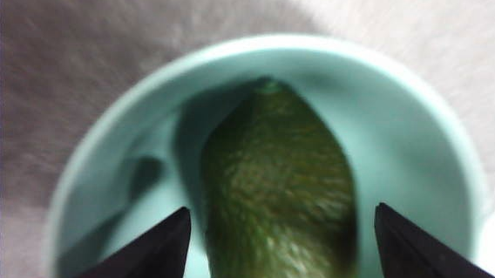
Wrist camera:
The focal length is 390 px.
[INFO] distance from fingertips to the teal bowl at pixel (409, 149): 4.6 cm
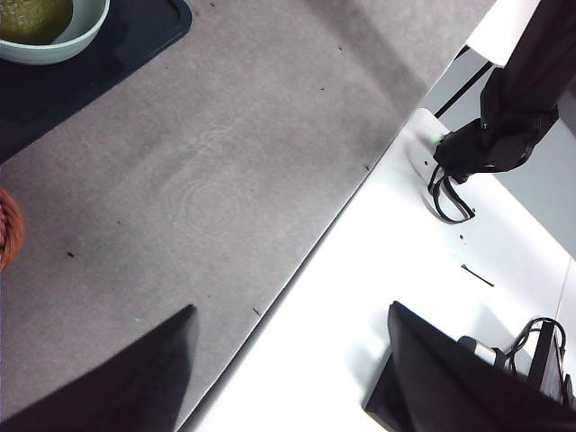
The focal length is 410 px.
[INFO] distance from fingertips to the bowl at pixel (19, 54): 32.0 cm
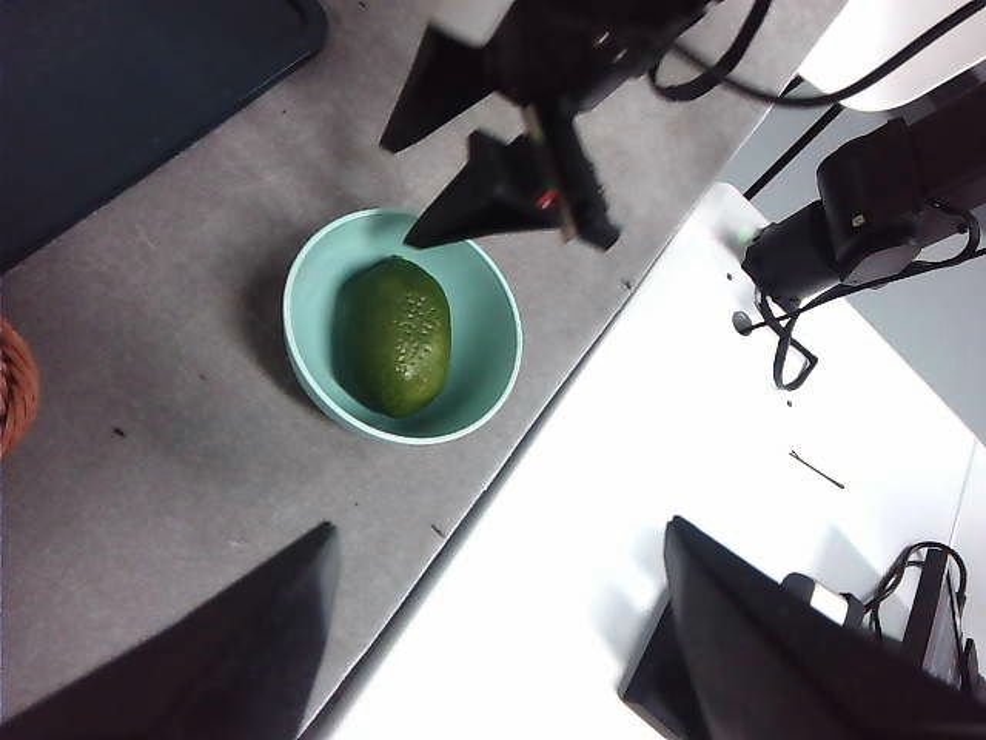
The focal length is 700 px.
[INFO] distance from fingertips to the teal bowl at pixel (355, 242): 26.8 cm
